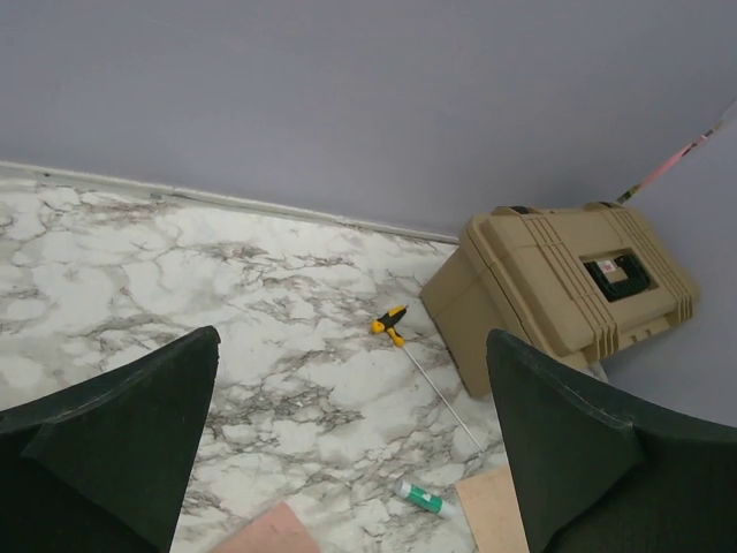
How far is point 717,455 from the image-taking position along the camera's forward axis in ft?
0.165

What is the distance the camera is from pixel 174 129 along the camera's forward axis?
592 mm

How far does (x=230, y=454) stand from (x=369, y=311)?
0.295 meters

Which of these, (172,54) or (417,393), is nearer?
(172,54)

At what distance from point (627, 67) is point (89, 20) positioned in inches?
27.28

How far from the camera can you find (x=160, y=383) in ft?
0.353

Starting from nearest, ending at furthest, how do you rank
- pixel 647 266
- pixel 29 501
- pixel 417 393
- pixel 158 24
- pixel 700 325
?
pixel 29 501, pixel 158 24, pixel 417 393, pixel 647 266, pixel 700 325

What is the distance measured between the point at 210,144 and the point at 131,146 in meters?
0.101

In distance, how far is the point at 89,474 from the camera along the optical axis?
8.1 centimetres

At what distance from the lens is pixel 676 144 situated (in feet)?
2.699

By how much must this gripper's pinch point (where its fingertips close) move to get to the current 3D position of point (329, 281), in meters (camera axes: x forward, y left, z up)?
(0.558, 0.060, 0.020)

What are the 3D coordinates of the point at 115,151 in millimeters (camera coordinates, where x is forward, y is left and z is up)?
(602, 346, 176)

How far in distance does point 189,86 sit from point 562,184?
2.187ft

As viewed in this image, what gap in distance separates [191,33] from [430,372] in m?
0.546

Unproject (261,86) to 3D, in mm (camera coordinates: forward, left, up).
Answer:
(567, 139, 246)

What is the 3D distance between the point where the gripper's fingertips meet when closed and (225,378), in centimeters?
45.1

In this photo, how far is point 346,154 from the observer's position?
2.252 feet

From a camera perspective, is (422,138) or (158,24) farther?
(422,138)

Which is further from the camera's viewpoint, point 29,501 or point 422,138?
point 422,138

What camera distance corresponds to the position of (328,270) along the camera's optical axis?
0.718m

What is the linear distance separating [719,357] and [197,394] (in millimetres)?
911

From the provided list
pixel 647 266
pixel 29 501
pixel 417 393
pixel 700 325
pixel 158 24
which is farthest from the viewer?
pixel 700 325

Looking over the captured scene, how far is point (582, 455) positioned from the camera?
83 millimetres

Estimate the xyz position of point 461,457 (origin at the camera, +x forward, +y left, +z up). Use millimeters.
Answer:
(644, -127, -251)

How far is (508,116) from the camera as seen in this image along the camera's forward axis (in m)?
0.686

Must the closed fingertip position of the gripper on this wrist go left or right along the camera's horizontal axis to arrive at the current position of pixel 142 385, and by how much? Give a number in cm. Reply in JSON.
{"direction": "left", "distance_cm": 4.4}

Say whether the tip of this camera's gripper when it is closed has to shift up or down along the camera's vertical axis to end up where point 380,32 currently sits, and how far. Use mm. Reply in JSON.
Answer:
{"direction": "up", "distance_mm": 318}
